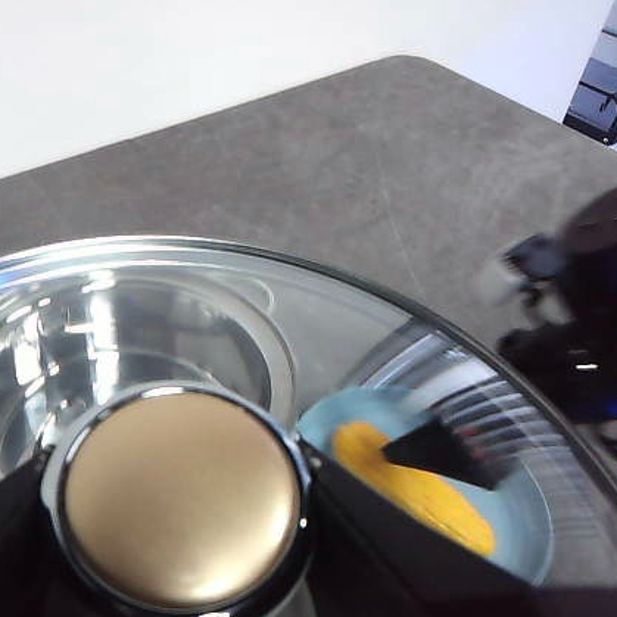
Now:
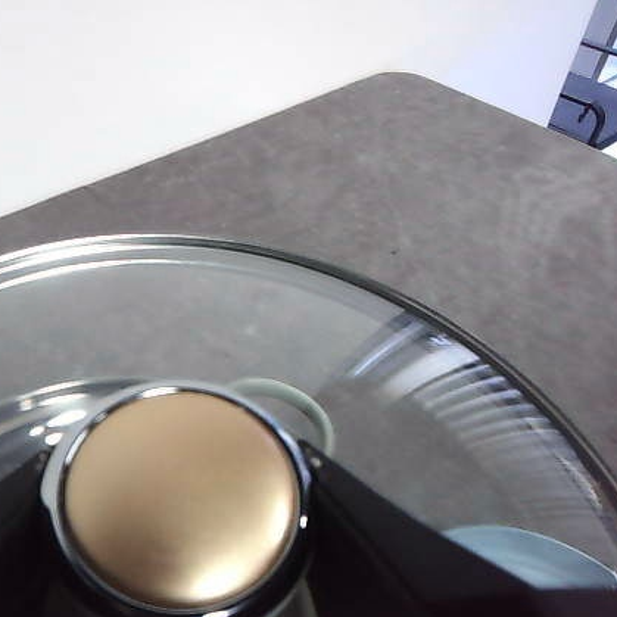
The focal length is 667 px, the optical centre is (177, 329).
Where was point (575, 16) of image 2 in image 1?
[591, 11]
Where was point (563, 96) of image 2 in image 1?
[582, 84]
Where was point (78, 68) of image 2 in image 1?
[128, 41]
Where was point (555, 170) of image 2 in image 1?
[528, 143]
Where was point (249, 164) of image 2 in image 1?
[265, 127]
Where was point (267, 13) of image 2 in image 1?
[288, 1]
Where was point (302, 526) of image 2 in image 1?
on the gripper
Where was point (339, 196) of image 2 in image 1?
[336, 156]
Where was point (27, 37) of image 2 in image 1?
[88, 15]
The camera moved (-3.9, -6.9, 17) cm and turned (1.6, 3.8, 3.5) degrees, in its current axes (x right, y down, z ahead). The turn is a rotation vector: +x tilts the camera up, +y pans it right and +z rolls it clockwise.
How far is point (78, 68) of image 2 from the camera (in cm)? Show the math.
Match in image 1: (128, 41)
Lens distortion: small
Corrected for the turn = (128, 41) rotated by (-1.6, -3.8, -3.5) degrees = (67, 66)
Shift in x = 67 − 78 = -11 px
Pixels from centre = 67 − 177 = -110 px
Depth = (focal length × move right − pixels from centre × move ahead) ÷ shift = (667 × (-3.9) − (-110) × 17) ÷ (-11) = (-2601.3 − (-1870)) ÷ (-11) = -731.3 ÷ (-11) = 66.5 cm
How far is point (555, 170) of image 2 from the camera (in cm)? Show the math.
Match in image 1: (528, 143)
Lens distortion: small
Corrected for the turn = (528, 143) rotated by (-1.6, -3.8, -3.5) degrees = (460, 149)
Shift in x = 460 − 555 = -95 px
Pixels from centre = 460 − 177 = 283 px
Depth = (focal length × move right − pixels from centre × move ahead) ÷ shift = (667 × (-3.9) − 283 × 17) ÷ (-95) = (-2601.3 − 4811) ÷ (-95) = -7412.3 ÷ (-95) = 78.0 cm
